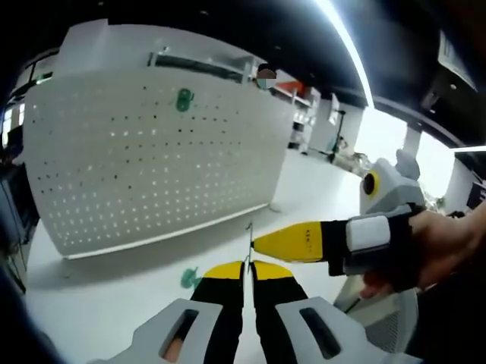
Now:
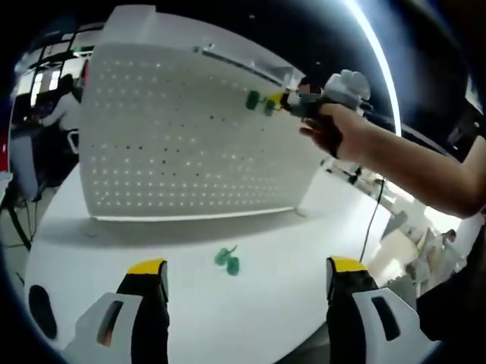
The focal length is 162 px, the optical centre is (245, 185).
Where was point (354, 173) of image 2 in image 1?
[331, 151]
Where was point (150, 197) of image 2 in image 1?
[109, 227]
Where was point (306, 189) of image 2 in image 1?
[278, 181]
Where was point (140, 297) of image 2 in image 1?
on the gripper
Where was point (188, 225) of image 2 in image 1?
[155, 247]
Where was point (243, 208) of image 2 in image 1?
[210, 217]
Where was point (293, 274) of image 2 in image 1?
hidden
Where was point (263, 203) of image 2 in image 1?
[231, 207]
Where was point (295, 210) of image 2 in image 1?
[269, 206]
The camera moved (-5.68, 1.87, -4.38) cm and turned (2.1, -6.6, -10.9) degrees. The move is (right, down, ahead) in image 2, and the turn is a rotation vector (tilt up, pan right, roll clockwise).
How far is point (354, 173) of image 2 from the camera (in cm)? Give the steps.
Match in image 1: (331, 151)
Lens distortion: too large to triangulate
Depth ≈ 191.1 cm
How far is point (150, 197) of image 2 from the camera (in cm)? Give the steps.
Match in image 1: (109, 227)
Lens distortion: too large to triangulate
Depth ≈ 31.3 cm
